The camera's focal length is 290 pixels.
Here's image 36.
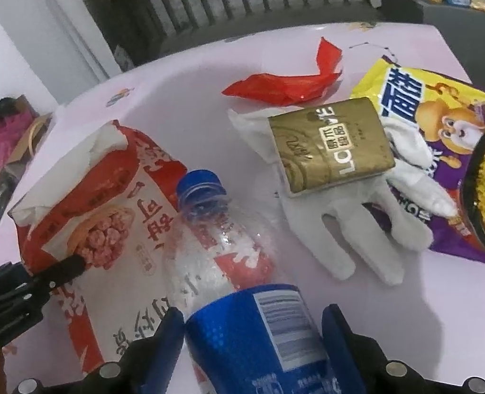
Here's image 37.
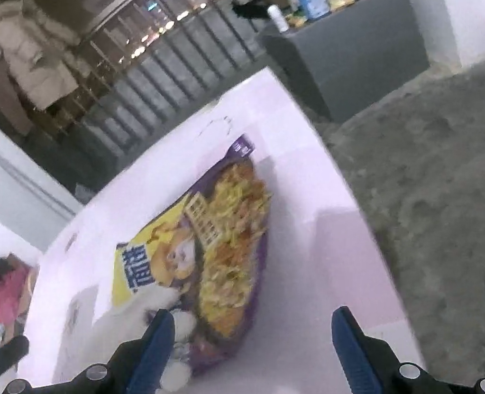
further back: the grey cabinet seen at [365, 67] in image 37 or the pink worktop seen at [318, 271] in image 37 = The grey cabinet.
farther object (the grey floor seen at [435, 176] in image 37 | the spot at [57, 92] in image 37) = The spot at [57, 92] in image 37.
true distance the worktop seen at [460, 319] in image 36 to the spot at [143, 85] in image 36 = 47 centimetres.
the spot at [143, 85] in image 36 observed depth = 41 centimetres.
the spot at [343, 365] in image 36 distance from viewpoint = 8 centimetres.
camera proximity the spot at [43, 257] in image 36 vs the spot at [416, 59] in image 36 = The spot at [43, 257] in image 36.
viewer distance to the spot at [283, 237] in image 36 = 19 centimetres.
